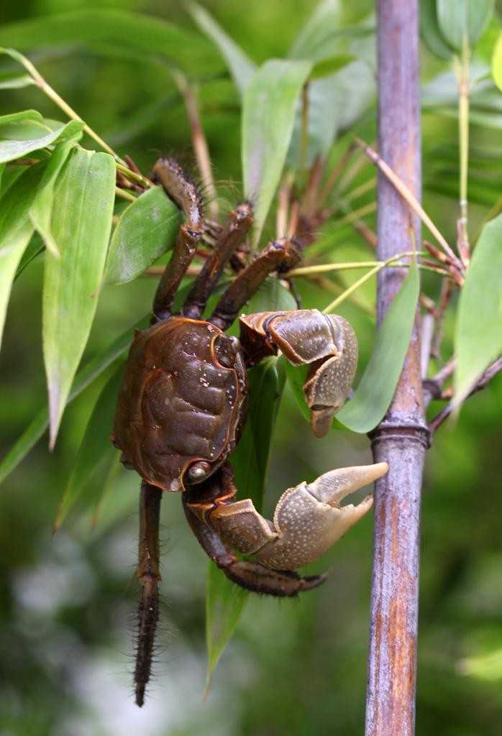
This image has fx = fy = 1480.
Operator: Where along the depth axis is the crab, counting from the camera? Answer in centimetres. No need to be exact. Spell it out.
Robot: thirty centimetres
Operator: How distant is the leaf blade seen at (75, 268) from the point at (403, 509)? Answer in centimetres. No need to be exact. Spell it out.
Robot: eight centimetres
Operator: Say the depth of the leaf blade seen at (75, 268). Answer in centimetres. No need to be exact. Spell it out.
Robot: twenty-eight centimetres
Operator: Given 60 centimetres, is the point at (179, 428) nearer the camera than that? (Y/N)
Robot: Y
Operator: depth from camera for the point at (401, 318)
Answer in centimetres. No need to be exact. Spell it out.
Robot: thirty-one centimetres
